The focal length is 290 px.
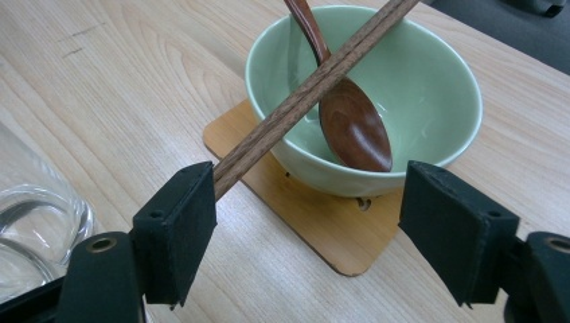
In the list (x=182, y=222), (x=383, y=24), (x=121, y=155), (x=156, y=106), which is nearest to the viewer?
(x=182, y=222)

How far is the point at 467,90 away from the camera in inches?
6.08

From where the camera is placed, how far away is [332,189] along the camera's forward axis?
0.146 metres

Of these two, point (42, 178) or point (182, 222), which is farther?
point (42, 178)

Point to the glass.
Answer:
(42, 222)

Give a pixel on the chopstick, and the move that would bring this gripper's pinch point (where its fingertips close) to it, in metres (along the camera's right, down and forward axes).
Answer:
(303,90), offset (0.000, -0.039, 0.022)

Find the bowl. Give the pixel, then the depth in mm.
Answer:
(432, 88), 176 mm

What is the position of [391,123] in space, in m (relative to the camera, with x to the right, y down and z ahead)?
(0.075, -0.026, 0.201)

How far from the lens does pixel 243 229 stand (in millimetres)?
174

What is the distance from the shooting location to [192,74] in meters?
0.237

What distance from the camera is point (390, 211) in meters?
0.182

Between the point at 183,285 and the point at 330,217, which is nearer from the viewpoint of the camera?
the point at 183,285

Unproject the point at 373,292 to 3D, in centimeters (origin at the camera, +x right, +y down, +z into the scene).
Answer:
(4.9, 7.3, 16.0)

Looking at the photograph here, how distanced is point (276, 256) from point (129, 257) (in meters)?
0.117

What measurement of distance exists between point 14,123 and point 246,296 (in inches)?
7.92

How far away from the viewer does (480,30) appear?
129.2cm

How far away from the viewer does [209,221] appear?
0.090 metres

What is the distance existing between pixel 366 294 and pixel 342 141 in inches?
3.40

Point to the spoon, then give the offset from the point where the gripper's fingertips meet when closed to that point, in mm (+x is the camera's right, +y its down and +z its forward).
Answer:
(352, 128), offset (33, -26, 63)

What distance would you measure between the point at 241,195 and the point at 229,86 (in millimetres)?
95

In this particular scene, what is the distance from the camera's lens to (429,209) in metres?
0.084

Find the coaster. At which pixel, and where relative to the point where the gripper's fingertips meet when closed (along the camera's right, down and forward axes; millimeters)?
[316, 229], offset (11, 34, 61)
